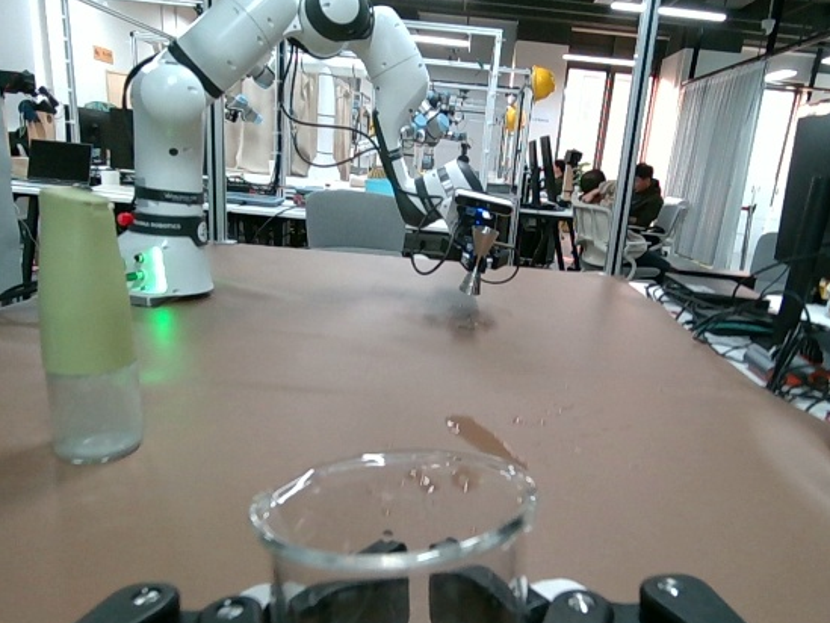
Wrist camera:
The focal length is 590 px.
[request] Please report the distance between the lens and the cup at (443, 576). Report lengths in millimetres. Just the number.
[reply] 97
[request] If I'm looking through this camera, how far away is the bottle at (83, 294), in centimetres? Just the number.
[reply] 48.0
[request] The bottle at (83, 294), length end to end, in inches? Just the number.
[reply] 9.4
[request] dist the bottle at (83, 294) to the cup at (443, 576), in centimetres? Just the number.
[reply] 49.8
